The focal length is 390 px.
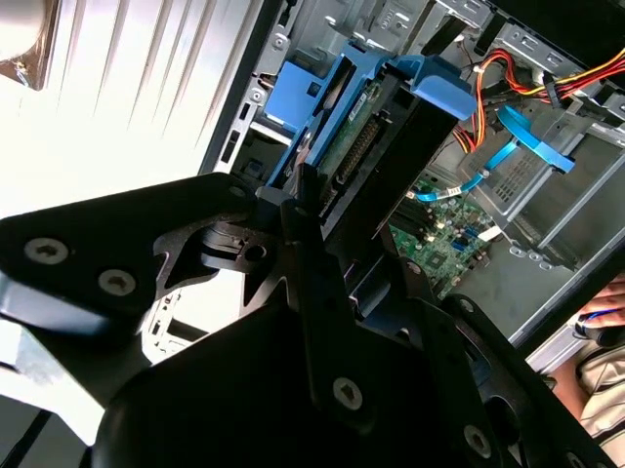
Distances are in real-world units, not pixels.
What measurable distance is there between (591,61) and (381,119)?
215mm

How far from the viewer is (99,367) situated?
0.065m

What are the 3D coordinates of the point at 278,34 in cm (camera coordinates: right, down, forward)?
(-2.1, -12.9, 25.0)

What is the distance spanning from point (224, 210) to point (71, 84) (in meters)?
0.441

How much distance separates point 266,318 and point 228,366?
0.050ft

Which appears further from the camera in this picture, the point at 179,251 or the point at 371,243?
the point at 371,243

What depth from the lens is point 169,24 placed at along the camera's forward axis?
0.399 metres

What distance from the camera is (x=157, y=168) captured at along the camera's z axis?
18.82 inches

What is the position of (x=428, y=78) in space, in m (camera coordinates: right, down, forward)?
(0.034, -0.045, 0.112)

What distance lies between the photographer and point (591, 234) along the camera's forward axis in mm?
365

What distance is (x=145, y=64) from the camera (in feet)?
1.372

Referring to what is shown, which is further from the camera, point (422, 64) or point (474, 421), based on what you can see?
point (422, 64)

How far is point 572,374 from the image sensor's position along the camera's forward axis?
2.591ft

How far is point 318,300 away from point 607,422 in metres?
1.031

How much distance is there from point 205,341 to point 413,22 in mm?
255

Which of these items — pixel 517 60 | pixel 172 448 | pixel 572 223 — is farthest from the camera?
pixel 572 223

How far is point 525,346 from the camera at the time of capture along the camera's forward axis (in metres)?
0.375

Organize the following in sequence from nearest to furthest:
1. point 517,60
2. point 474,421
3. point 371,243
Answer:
point 474,421, point 371,243, point 517,60

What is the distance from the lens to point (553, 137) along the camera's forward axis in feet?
1.073

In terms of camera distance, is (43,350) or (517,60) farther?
(517,60)

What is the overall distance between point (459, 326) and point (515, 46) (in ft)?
0.733

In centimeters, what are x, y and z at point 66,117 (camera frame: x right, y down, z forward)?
(-28.6, -13.5, 44.8)

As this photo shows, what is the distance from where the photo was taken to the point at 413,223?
0.480m
